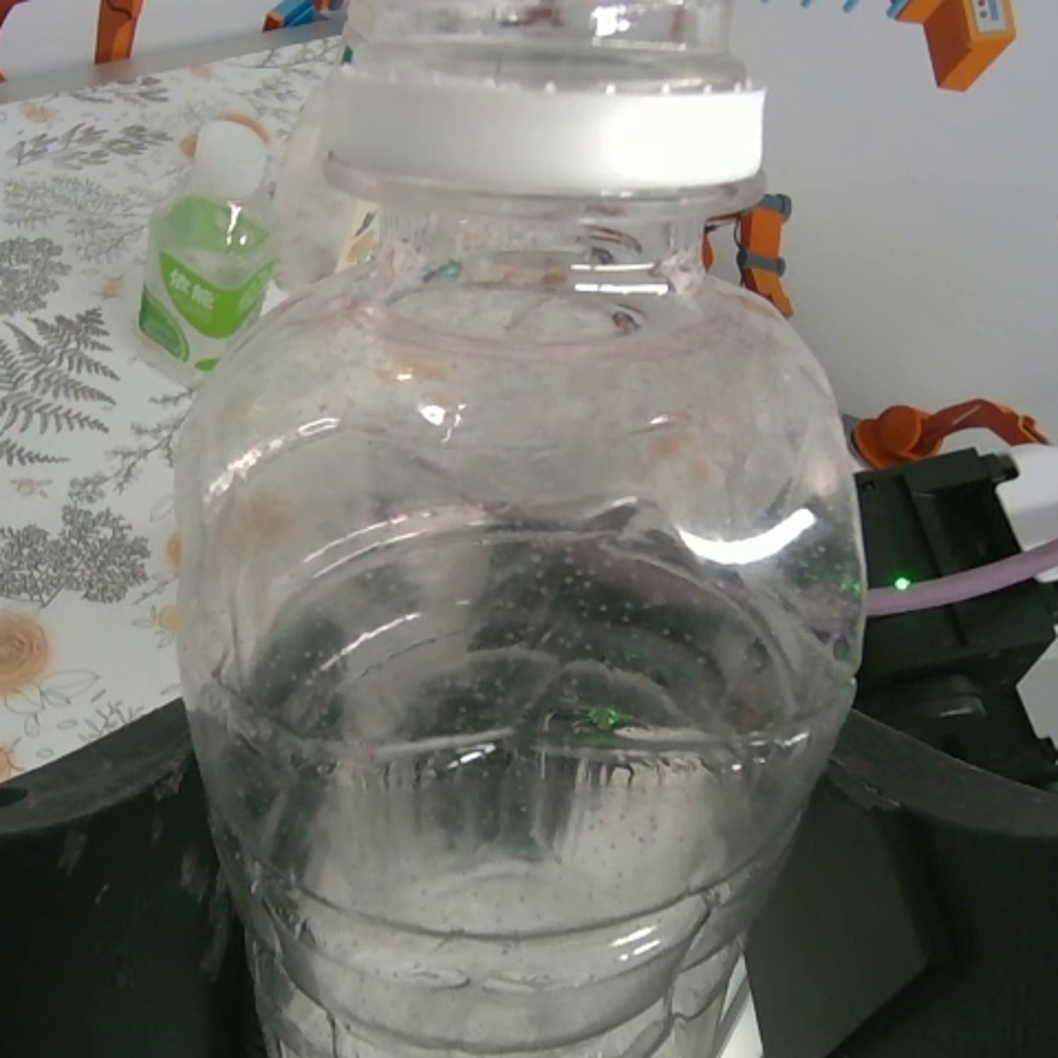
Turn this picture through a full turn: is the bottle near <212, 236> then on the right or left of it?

Left

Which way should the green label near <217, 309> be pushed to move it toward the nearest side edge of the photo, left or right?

Left

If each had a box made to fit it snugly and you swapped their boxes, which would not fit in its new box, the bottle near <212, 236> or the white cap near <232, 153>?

The bottle

